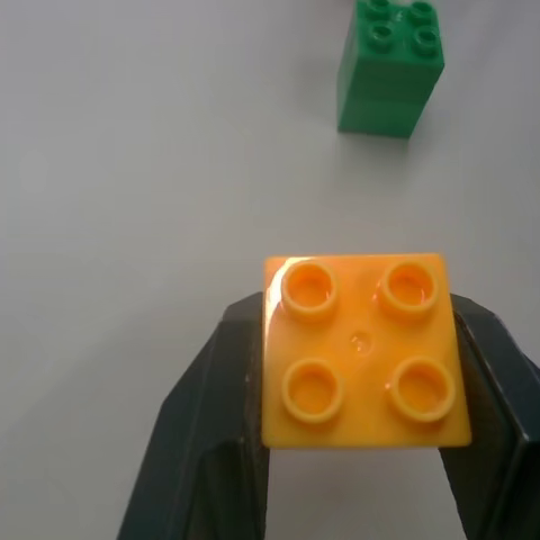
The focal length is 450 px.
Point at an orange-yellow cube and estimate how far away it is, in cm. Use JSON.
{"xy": [360, 359], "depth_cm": 7.3}
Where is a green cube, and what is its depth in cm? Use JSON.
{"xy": [393, 61], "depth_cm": 14.9}
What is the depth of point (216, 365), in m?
0.070
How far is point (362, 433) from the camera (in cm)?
7.0
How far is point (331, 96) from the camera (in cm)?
18.2
